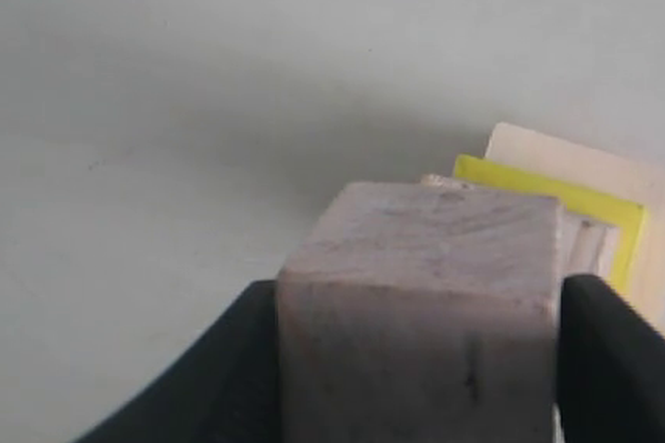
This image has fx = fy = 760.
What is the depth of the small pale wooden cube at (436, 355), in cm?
10.1
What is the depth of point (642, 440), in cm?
8.2
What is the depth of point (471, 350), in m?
0.10
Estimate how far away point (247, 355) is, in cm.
9.4
